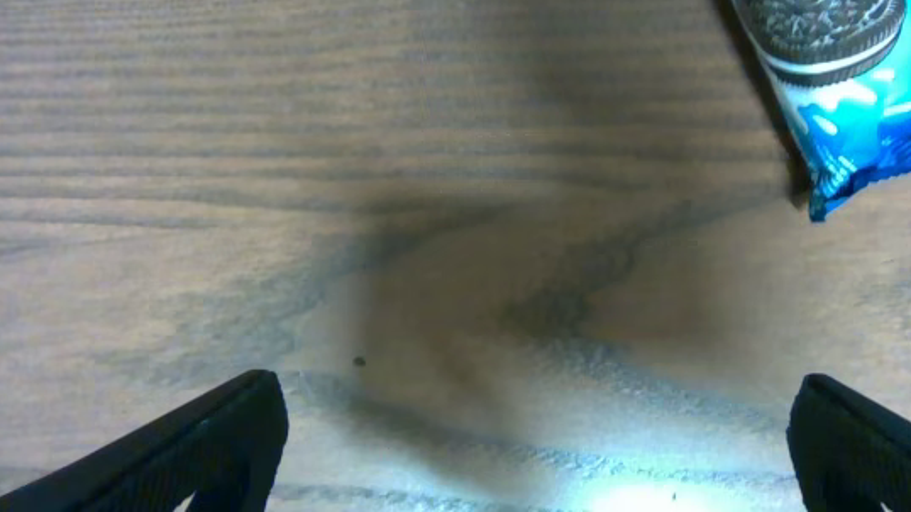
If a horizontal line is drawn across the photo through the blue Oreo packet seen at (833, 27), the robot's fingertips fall below it.
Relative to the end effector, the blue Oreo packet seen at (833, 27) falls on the right.
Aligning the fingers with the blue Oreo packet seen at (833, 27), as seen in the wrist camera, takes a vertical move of 5.4 cm up.
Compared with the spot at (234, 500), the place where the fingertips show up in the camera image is higher.
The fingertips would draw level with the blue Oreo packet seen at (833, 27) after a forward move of 6.1 cm.
